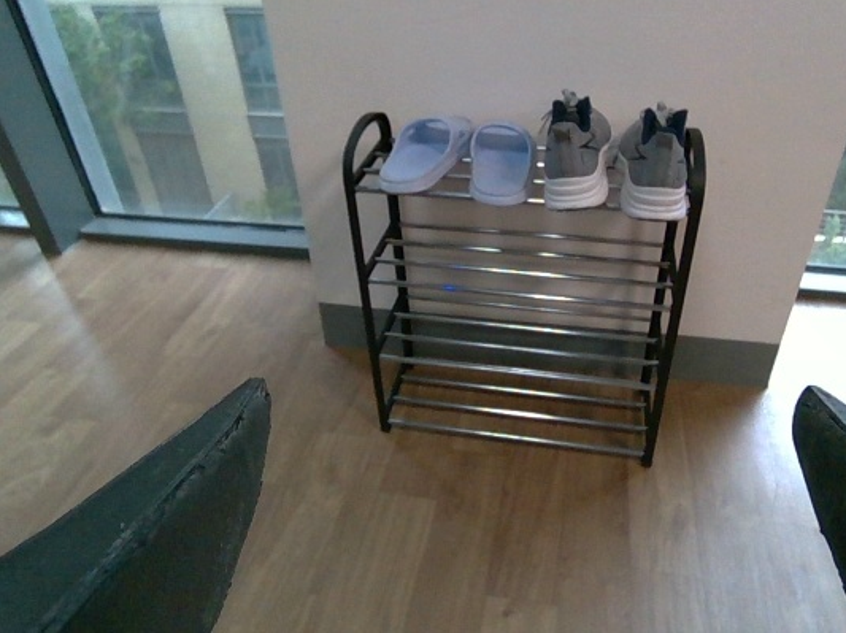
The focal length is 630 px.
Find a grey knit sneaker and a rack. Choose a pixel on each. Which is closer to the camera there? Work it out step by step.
Grey knit sneaker: at (578, 149), depth ≈ 79.2 cm
Rack: at (521, 332), depth ≈ 122.6 cm
Comparison: 79.2 < 122.6
Closer: grey knit sneaker
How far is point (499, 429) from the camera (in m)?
1.14
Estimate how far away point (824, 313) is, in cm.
135.5
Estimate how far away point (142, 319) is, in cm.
151.2
